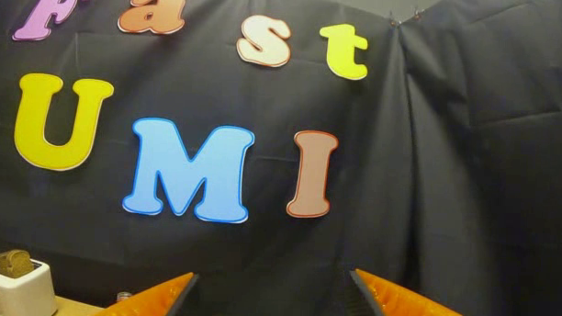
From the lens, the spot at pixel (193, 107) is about 86.9cm away.
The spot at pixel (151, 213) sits 78.3cm from the camera.
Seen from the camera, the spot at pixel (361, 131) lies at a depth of 104.5cm.
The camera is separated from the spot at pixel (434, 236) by 76.4cm.
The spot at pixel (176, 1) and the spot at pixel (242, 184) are 80.2cm apart.
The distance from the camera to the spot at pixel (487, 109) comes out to 71.3cm.
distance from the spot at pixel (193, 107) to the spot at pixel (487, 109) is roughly 90.4cm
